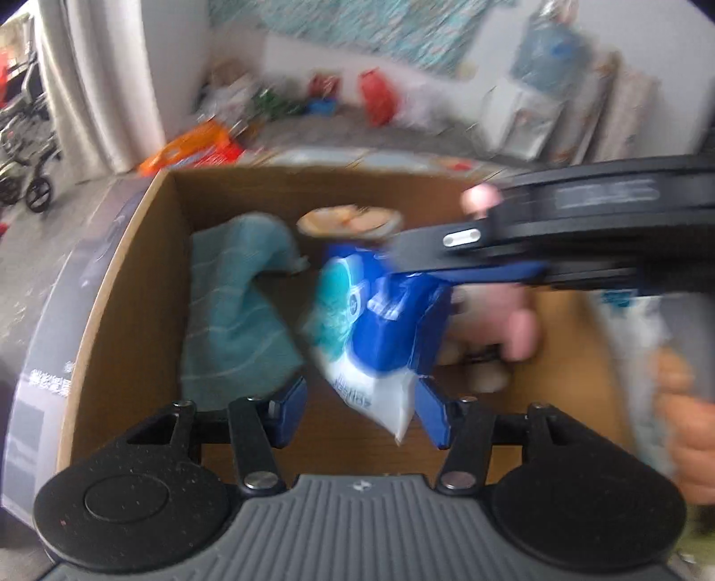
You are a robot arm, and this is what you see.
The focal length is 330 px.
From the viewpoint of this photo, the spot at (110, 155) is 95 cm away.
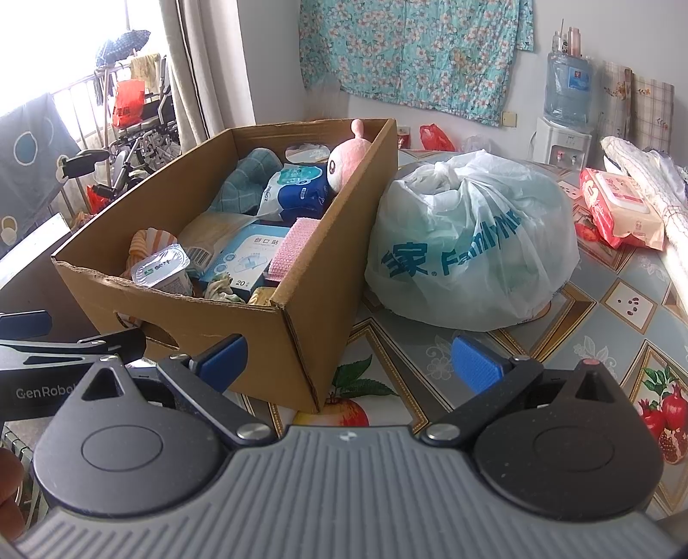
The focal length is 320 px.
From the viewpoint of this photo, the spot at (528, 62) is 122 cm away.
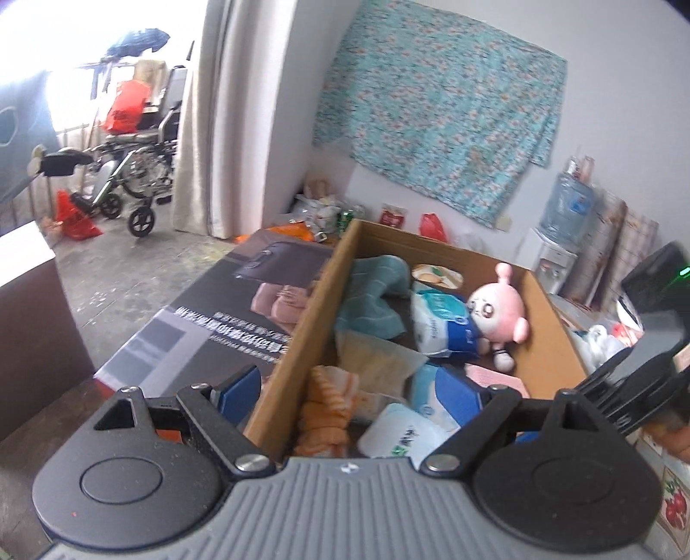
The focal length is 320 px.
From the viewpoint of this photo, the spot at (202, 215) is 143 cm away.
